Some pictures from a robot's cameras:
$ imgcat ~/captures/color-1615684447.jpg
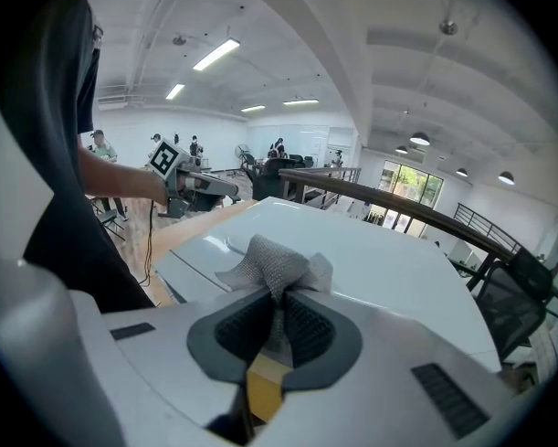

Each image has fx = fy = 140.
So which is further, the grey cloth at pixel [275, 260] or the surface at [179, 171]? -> The surface at [179, 171]
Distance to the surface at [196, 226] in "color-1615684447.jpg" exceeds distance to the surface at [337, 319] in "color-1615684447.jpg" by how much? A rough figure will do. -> ~61 cm
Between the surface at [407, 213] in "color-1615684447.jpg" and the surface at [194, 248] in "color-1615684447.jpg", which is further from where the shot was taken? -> The surface at [407, 213] in "color-1615684447.jpg"
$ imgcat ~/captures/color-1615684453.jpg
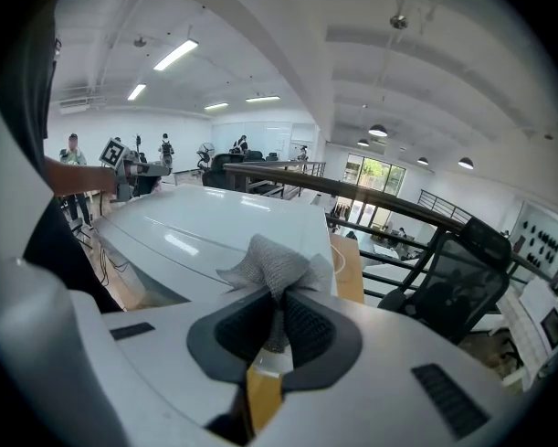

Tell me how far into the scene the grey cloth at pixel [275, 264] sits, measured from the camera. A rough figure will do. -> ~10 cm
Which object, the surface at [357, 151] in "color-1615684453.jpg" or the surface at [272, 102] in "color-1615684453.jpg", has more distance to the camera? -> The surface at [357, 151] in "color-1615684453.jpg"
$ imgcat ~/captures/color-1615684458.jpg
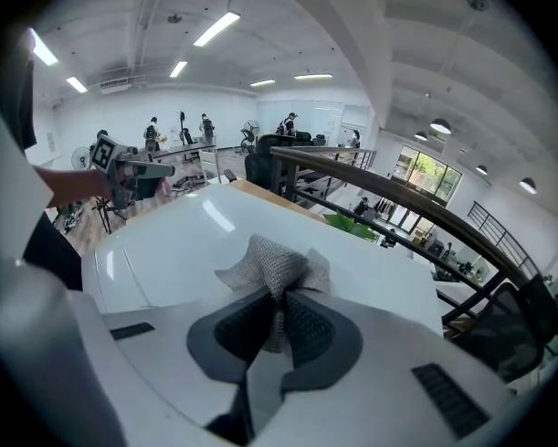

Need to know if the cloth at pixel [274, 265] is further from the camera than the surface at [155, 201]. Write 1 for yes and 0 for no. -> 0
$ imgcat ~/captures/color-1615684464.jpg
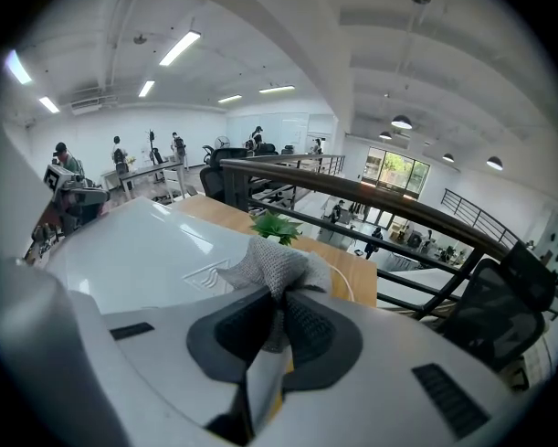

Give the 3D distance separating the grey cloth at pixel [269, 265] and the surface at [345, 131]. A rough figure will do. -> ~730 cm
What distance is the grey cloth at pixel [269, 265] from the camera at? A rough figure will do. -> ~11 cm
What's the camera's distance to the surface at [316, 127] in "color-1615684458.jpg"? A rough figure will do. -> ~442 cm
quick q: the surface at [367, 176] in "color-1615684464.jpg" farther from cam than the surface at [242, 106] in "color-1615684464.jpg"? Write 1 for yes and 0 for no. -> 1
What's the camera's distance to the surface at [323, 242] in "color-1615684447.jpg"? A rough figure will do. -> ~21 cm
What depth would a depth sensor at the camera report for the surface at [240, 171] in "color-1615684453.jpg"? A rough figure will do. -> ~96 cm
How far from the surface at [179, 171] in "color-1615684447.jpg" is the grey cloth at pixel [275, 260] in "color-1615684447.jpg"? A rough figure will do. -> ~27 cm
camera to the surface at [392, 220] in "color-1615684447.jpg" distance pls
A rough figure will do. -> ~629 cm
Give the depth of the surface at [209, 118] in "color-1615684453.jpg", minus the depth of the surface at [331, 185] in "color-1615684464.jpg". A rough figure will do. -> 460 cm
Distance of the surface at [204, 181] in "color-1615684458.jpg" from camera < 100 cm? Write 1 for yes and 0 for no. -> 0
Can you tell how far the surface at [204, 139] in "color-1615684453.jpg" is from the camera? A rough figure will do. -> ~540 cm
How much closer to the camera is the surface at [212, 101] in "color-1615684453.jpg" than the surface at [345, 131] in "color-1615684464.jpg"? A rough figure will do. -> 92 cm
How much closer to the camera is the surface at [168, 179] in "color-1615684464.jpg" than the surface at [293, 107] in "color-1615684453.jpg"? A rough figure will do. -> 271 cm
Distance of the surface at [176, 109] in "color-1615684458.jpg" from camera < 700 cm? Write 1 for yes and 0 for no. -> 1
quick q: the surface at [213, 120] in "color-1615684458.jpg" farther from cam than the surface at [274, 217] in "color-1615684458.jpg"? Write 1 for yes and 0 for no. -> 1
